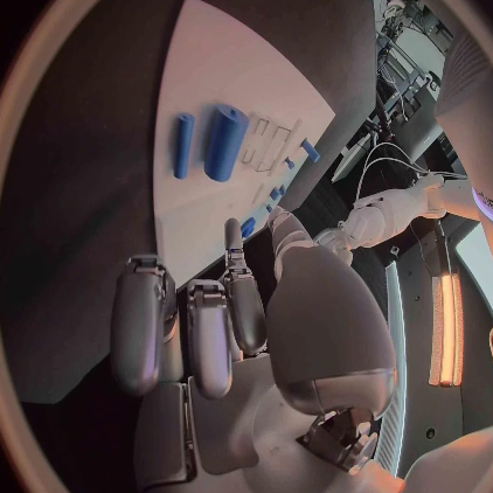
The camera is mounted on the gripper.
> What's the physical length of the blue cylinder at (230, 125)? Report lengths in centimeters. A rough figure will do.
About 6 cm.
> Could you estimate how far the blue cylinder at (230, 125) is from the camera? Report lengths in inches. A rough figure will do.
I'd say 4 in.
